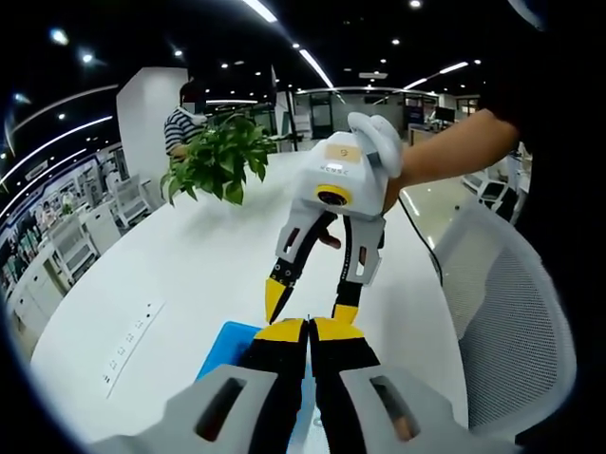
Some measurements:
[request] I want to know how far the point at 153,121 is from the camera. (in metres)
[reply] I'd say 2.027 metres.
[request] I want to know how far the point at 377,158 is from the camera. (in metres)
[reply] I'd say 0.137 metres.
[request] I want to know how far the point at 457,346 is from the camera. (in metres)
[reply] I'd say 0.201 metres.
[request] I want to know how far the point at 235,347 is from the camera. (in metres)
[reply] I'd say 0.253 metres.
